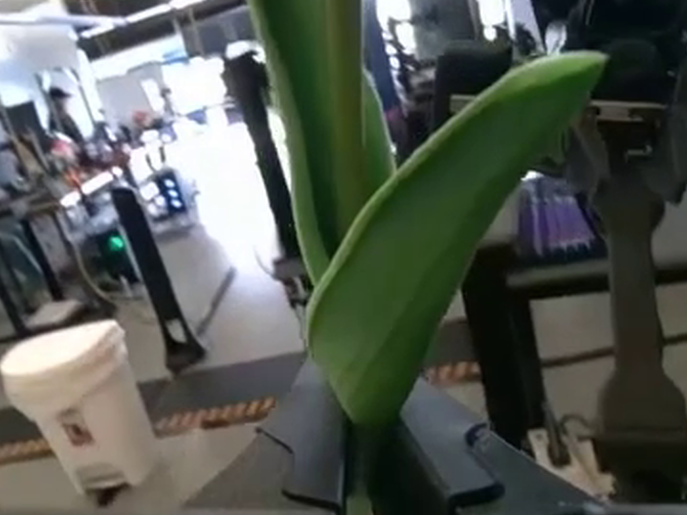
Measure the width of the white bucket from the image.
I'd estimate 40 cm.
